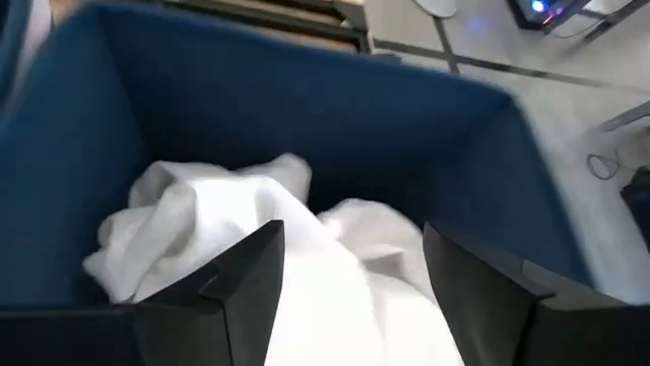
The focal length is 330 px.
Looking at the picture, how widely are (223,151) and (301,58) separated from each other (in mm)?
102

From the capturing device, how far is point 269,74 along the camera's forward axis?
193 millimetres

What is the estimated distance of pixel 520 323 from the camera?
6.2 centimetres

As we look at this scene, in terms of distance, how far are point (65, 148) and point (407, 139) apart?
22.0 cm

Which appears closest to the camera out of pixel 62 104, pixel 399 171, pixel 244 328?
pixel 244 328

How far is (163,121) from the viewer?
0.217 m

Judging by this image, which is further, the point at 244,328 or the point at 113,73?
the point at 113,73

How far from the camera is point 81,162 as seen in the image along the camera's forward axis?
0.165 metres

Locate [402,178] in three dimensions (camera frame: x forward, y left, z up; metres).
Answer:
(0.315, -0.076, 0.005)

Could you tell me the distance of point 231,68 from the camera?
0.186 m

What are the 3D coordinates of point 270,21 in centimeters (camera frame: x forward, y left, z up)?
(51.2, 8.2, 25.3)

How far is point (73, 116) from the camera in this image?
153mm

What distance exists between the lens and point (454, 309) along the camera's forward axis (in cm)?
8.5

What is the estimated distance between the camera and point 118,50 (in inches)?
6.63

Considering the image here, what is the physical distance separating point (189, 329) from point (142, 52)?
0.563 ft

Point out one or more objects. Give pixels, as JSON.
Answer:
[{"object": "white clothes", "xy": [351, 280]}]

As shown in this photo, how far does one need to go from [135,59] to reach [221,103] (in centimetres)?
5.2

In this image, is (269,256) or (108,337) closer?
(108,337)
